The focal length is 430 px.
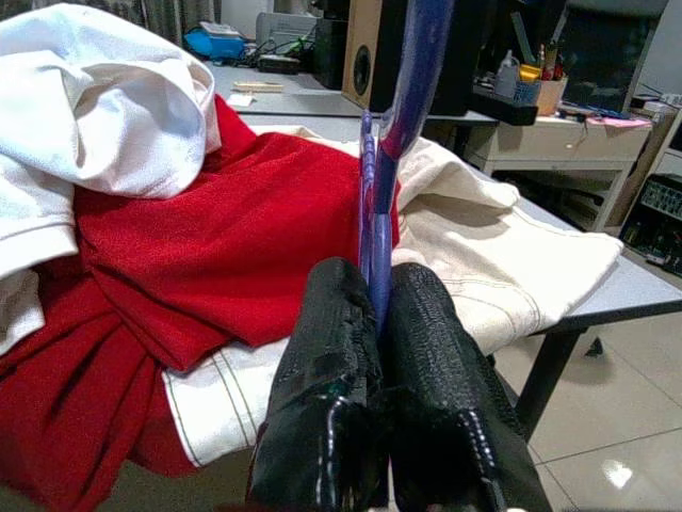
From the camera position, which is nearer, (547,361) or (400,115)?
(400,115)

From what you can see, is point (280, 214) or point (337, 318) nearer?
point (337, 318)

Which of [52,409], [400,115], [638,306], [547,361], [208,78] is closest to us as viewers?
[400,115]

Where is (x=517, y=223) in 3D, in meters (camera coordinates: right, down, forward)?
(0.210, -0.034, 0.507)

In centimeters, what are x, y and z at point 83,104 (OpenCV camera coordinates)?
(-14.8, -8.6, 25.1)

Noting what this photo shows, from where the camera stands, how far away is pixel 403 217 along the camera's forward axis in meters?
0.438

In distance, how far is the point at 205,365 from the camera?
0.792ft

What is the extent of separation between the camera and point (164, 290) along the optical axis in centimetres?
23.5

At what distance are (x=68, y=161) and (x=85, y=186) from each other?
0.015m

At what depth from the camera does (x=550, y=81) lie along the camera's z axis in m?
1.168

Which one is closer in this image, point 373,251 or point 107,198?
point 373,251

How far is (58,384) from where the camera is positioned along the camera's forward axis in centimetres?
22.7

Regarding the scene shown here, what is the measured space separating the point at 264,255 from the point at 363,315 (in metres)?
0.195

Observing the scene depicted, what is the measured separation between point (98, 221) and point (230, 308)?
0.303 ft

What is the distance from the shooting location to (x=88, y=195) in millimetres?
260

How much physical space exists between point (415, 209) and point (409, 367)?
15.77 inches

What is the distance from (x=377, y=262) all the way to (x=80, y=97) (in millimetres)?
248

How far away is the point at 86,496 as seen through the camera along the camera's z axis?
0.790ft

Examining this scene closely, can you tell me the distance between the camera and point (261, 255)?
258 millimetres

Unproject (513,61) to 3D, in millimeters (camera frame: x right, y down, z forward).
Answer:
(464, -508, 1147)

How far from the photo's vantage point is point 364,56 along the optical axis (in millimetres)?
1025

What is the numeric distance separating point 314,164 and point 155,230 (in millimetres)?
117

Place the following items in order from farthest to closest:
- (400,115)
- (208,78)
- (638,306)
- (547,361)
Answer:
(547,361), (638,306), (208,78), (400,115)
